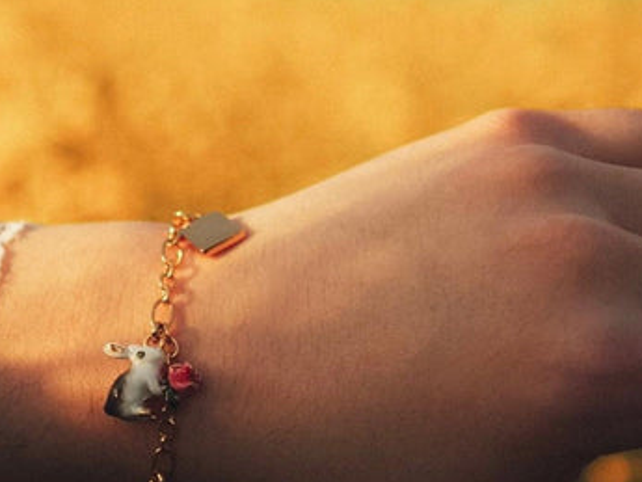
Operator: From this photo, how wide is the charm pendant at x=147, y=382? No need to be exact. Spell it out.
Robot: Two centimetres
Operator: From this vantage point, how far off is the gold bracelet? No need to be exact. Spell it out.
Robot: Twenty-nine centimetres
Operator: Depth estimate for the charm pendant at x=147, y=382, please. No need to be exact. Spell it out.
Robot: Twenty-nine centimetres
